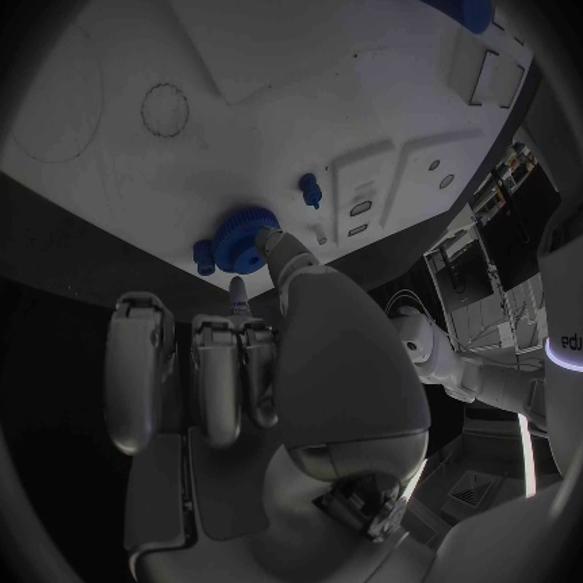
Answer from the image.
### What is the range offset of pixel <432, 199> behind pixel <365, 194>?
[1] 4 centimeters [2] 9 centimeters
[1] 4 centimeters

### Roughly how far is pixel <280, 223> from pixel <326, 222> in the actual scene?
[1] 5 centimeters [2] 4 centimeters
[1] 5 centimeters

### Where along the depth axis is pixel <326, 222>, counting from the camera?
[1] 11 centimeters [2] 19 centimeters [3] 7 centimeters [4] 31 centimeters
[2] 19 centimeters

### What's the depth of pixel <387, 217> in this frame?
[1] 28 centimeters [2] 20 centimeters [3] 14 centimeters
[2] 20 centimeters

### Say the depth of pixel <356, 222>.
[1] 35 centimeters [2] 115 centimeters [3] 19 centimeters [4] 63 centimeters
[3] 19 centimeters

